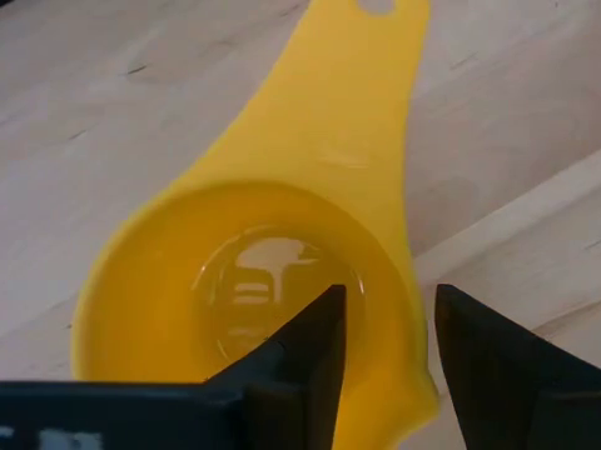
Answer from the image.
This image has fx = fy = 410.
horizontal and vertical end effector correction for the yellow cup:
0.032 m left / 0.017 m up
